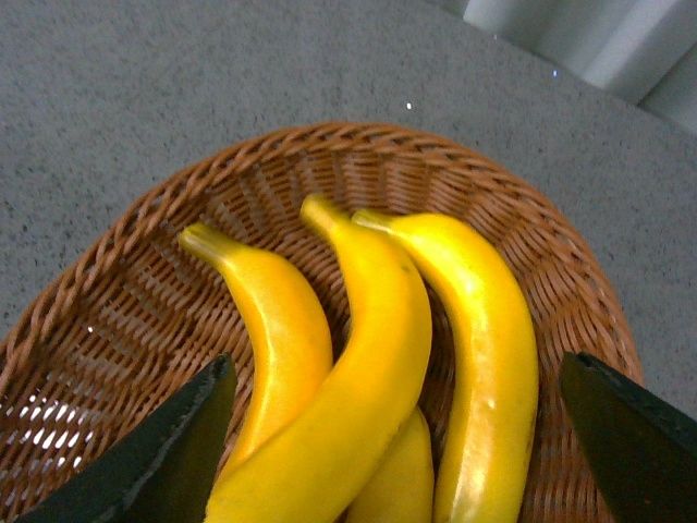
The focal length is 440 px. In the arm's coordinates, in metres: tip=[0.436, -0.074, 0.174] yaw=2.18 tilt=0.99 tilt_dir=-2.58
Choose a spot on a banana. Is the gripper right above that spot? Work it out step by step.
Banana: at (482, 473)
Where the gripper would land: (350, 414)
Offset right in the picture ≈ 0.063 m
Offset up in the picture ≈ -0.020 m
Picture right, in the arm's axes = (cos(yaw), sin(yaw)) = (cos(2.18), sin(2.18)) = (-0.572, 0.820)
Picture up, in the arm's axes = (-sin(yaw), cos(yaw)) = (-0.820, -0.572)
Move = offset right × picture right + offset up × picture up = 0.063 × (-0.572, 0.820) + (-0.020) × (-0.820, -0.572) = (-0.020, 0.063) m
Goal = tip + move = (0.436, -0.074) + (-0.020, 0.063) = (0.416, -0.011) m
Length of the move = √((-0.020)² + 0.063²) = 0.066 m
Lined up (within 0.02 m)? 0.066 ≥ 0.02, so no
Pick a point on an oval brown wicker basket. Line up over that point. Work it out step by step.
Oval brown wicker basket: at (138, 315)
Where the gripper would land: (350, 414)
Offset right in the picture ≈ -0.105 m
Offset up in the picture ≈ 0.049 m
Picture right, in the arm's axes = (cos(yaw), sin(yaw)) = (cos(2.18), sin(2.18)) = (-0.572, 0.820)
Picture up, in the arm's axes = (-sin(yaw), cos(yaw)) = (-0.820, -0.572)
Move = offset right × picture right + offset up × picture up = -0.105 × (-0.572, 0.820) + 0.049 × (-0.820, -0.572) = (0.020, -0.114) m
Goal = tip + move = (0.436, -0.074) + (0.020, -0.114) = (0.456, -0.188) m
Length of the move = √(0.020² + (-0.114)²) = 0.116 m
Lined up already (within 0.02 m)? 0.116 ≥ 0.02, so no
